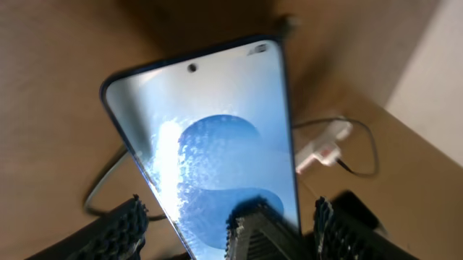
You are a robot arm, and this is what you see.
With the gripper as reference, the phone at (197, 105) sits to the left.
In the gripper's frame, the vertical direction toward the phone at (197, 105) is up.
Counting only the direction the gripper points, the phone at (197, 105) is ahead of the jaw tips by 19 mm.
